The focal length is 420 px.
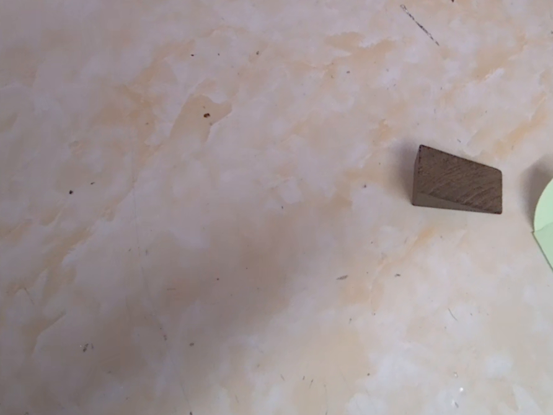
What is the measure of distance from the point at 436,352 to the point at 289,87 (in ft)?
0.629

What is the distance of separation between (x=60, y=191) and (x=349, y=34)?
213mm

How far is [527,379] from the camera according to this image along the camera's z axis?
0.217m

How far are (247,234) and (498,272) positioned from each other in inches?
6.29

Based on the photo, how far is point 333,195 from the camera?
27.3cm

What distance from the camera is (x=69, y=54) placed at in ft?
1.109

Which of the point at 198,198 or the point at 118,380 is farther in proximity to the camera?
the point at 198,198

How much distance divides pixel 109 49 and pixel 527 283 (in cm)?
31.9

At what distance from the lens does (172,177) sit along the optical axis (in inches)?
11.67

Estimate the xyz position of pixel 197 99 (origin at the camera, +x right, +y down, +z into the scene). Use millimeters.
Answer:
(-49, -68, 311)

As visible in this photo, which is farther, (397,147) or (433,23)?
(433,23)

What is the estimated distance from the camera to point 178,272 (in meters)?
0.277

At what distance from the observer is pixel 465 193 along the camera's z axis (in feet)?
0.800

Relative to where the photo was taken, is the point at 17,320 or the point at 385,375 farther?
the point at 17,320

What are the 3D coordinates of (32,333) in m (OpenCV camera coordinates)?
(-0.132, 0.068, 0.283)

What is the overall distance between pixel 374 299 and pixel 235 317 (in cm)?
8.3

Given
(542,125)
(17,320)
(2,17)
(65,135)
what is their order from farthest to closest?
1. (2,17)
2. (65,135)
3. (17,320)
4. (542,125)

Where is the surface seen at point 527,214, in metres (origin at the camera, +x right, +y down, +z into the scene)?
(0.164, 0.004, 0.244)

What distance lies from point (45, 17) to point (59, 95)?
0.061 meters

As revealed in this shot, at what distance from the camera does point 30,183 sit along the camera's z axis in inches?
12.30

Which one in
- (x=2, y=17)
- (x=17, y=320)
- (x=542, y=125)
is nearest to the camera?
(x=542, y=125)

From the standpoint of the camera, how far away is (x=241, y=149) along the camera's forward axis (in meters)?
0.294

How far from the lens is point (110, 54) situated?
332 millimetres
